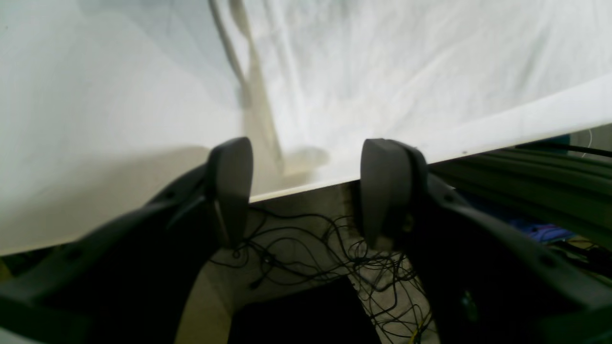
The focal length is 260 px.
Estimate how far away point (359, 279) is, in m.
1.010
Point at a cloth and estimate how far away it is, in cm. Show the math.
Position in the image: (360, 69)
Edge pixels: (245, 86), (572, 86)
Size in the image = 572 - 245 = 327 px
Actual size ≈ 17.9 cm
Distance = focal length * actual size / size in the image = 260 * 17.9 / 327 = 14.2 cm
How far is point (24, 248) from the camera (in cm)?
13.9
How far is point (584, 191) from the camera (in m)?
0.224
